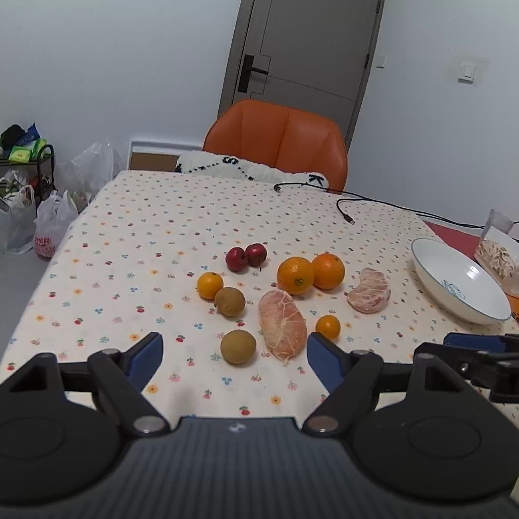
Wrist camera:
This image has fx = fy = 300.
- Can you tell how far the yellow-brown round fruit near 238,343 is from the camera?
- It's about 0.217 m away.
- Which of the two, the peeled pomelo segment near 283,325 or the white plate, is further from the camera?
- The white plate is further.
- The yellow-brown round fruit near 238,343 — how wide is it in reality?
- Around 0.027 m across.
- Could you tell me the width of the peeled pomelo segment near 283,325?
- 0.037 m wide.
